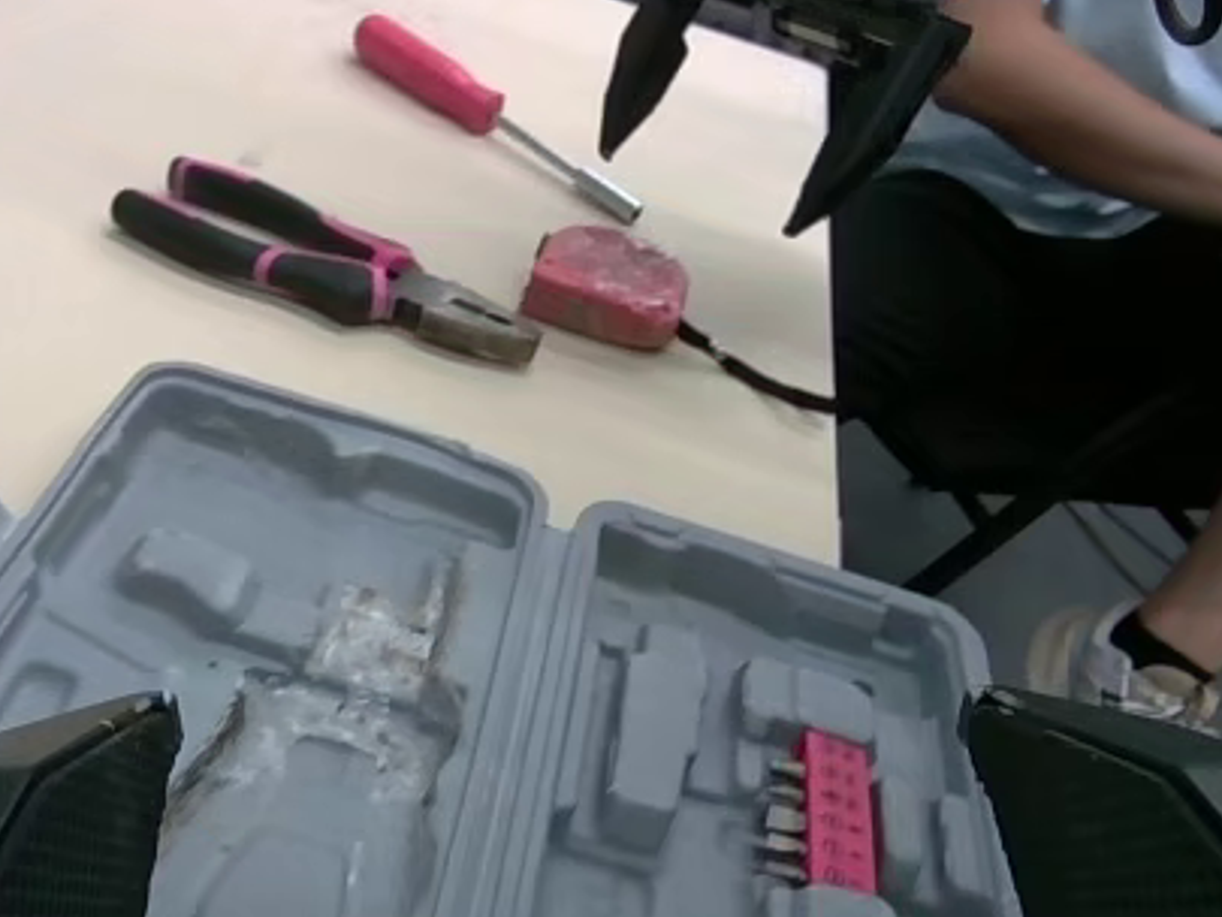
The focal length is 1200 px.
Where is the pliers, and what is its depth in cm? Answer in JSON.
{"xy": [327, 263], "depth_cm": 41.1}
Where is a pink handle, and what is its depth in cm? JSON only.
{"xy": [387, 49], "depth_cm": 56.8}
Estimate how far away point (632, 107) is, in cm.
43.8
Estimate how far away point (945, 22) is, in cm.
36.8
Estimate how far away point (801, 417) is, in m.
0.447
